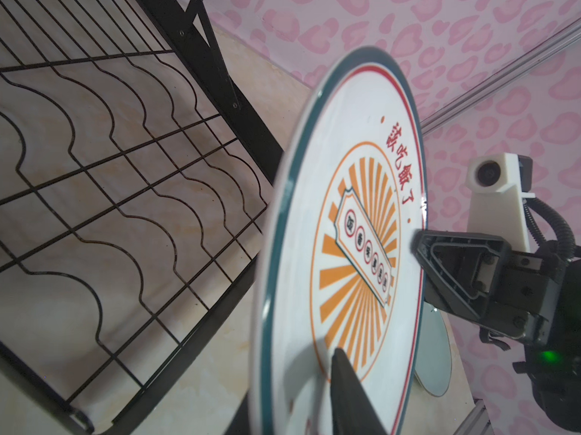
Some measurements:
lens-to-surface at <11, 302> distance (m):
0.18
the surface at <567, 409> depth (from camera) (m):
0.20
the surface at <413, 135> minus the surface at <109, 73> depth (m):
-0.11
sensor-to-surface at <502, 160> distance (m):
0.20
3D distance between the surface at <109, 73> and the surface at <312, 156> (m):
0.29
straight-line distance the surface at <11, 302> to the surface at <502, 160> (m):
0.38
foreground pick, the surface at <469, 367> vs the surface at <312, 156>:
surface at <312, 156>
